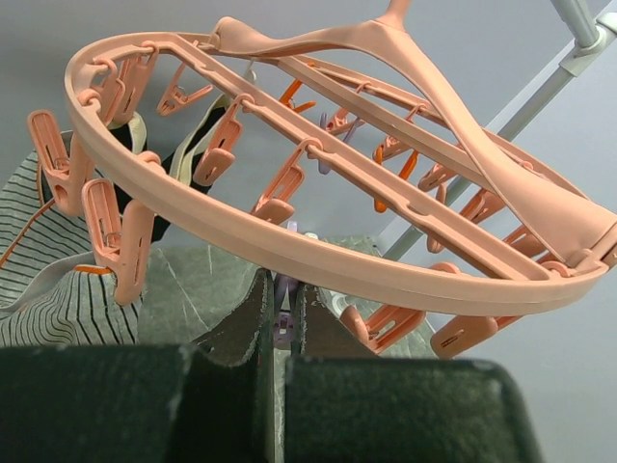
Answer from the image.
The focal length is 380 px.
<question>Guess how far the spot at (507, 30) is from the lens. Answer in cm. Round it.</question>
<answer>It's roughly 60 cm from the lens.</answer>
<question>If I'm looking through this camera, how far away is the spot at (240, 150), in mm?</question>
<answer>I'd estimate 556 mm.</answer>
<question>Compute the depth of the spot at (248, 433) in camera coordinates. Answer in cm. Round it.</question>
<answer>Depth: 6 cm.</answer>
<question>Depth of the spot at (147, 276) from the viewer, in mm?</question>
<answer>Roughly 563 mm from the viewpoint.</answer>
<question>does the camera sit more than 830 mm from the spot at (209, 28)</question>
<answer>no</answer>
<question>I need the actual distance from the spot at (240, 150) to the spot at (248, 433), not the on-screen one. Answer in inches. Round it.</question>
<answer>Looks like 21 in.</answer>
